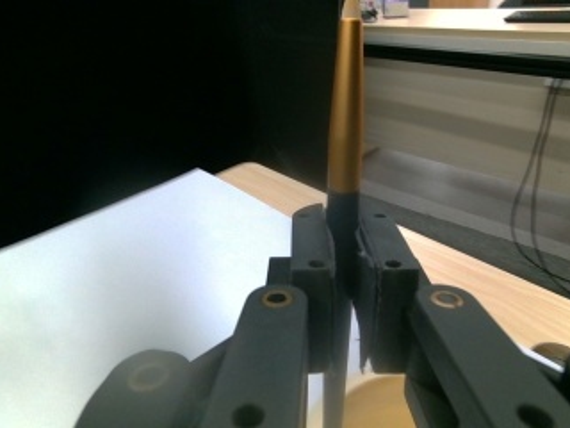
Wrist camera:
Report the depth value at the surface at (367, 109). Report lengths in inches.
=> Approximately 64.3 in.
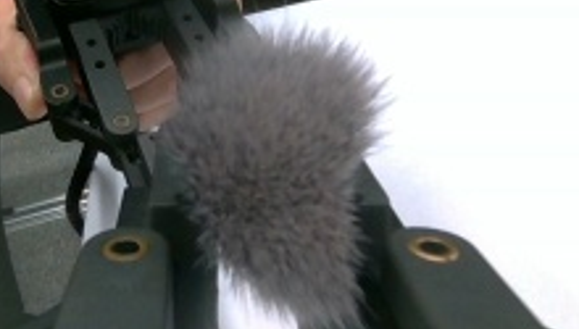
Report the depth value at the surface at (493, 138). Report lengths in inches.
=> Approximately 13.5 in.
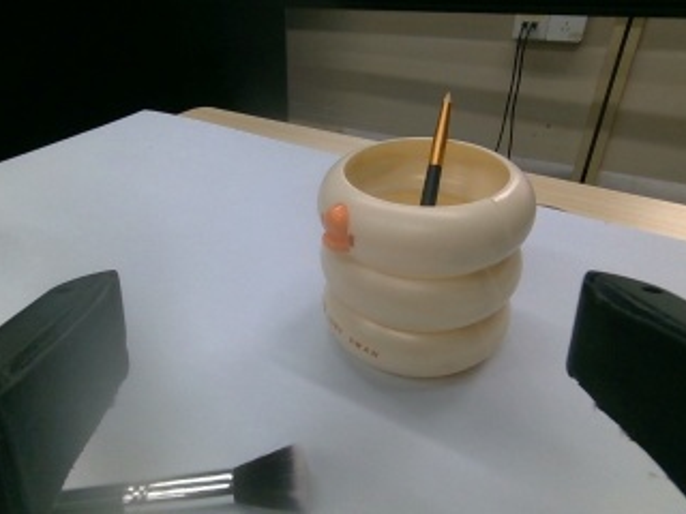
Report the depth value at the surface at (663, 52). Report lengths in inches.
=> Approximately 47.2 in.
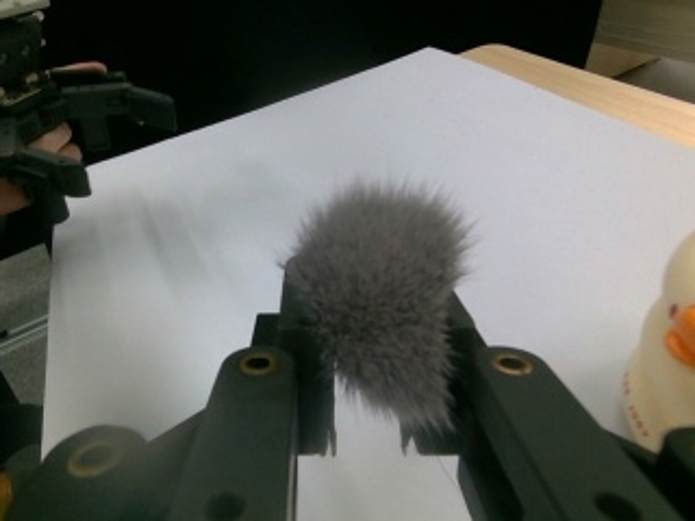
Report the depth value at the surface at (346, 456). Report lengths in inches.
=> Approximately 9.2 in.
